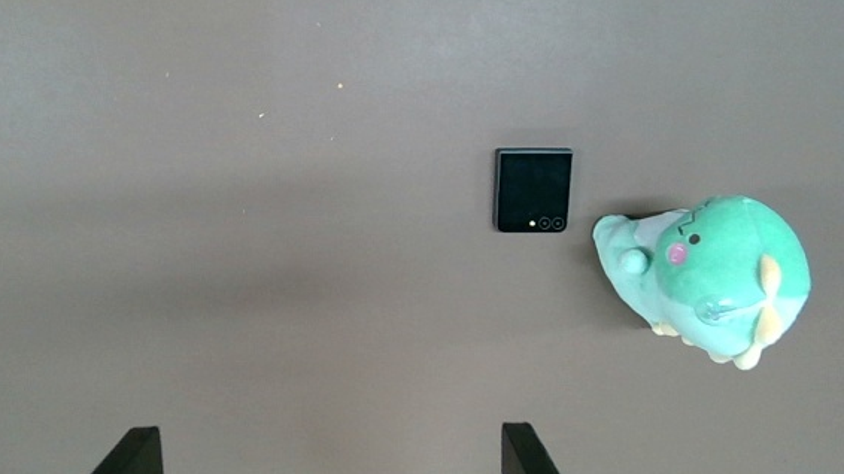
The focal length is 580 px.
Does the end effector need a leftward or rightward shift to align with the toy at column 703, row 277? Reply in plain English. To line up with the toy at column 703, row 277, the gripper must shift right.
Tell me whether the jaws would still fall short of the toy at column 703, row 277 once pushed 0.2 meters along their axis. Yes
